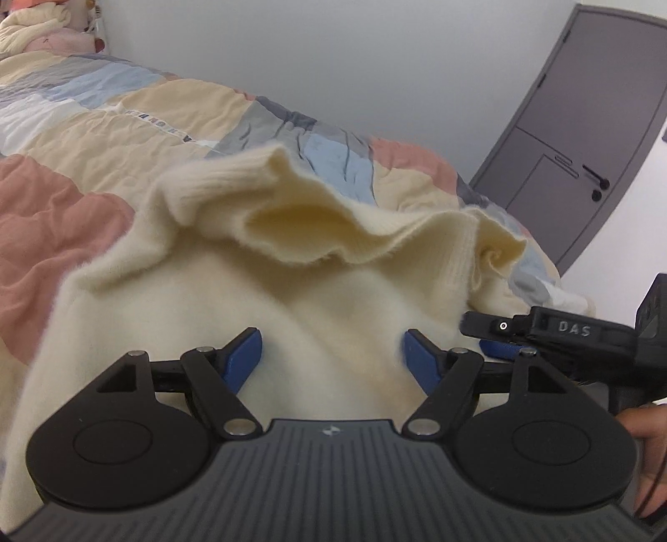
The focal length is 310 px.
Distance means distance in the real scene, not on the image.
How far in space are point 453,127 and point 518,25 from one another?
796mm

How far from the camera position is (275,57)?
1281mm

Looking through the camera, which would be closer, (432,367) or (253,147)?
(432,367)

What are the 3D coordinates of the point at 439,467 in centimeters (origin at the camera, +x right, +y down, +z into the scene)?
(2.0, 3.8, 4.7)

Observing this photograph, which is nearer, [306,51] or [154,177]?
[154,177]

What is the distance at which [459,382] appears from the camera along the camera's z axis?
0.258 ft

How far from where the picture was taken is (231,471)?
4.6 cm

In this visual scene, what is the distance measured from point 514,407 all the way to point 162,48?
1822mm

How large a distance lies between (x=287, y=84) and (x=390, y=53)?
0.545m

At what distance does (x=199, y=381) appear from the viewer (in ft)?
0.254

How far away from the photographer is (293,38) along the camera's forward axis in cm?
122.4

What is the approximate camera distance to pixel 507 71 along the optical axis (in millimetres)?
1317

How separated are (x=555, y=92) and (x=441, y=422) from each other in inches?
75.92

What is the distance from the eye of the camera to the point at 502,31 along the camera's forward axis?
3.833ft

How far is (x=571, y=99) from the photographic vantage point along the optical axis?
110.6 centimetres

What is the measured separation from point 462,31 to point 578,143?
815mm

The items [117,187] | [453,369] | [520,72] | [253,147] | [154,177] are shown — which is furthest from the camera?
[520,72]

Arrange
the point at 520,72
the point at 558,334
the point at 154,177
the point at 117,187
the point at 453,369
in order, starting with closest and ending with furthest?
the point at 453,369, the point at 558,334, the point at 117,187, the point at 154,177, the point at 520,72

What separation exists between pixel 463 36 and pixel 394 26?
1.250 ft

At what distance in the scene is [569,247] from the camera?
105.7cm

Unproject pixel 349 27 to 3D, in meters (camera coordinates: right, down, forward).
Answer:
(0.077, -1.134, 1.204)

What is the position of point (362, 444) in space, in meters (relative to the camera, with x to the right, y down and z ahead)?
(0.006, 0.036, 0.055)

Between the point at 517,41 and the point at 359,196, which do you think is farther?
the point at 517,41
